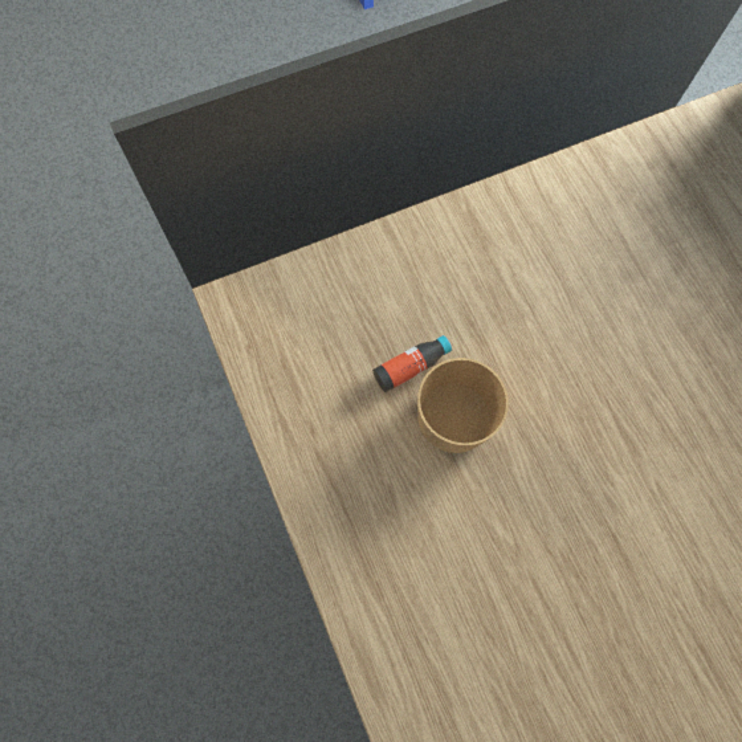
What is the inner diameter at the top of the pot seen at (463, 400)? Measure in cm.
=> Approximately 12.9 centimetres
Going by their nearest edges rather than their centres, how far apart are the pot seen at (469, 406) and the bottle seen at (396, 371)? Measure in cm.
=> Approximately 2.4 centimetres
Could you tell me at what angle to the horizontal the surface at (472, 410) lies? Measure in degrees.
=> Approximately 0 degrees
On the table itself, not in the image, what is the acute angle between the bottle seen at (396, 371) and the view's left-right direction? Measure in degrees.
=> Approximately 30 degrees
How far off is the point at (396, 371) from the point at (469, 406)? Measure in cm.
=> Approximately 13.5 centimetres
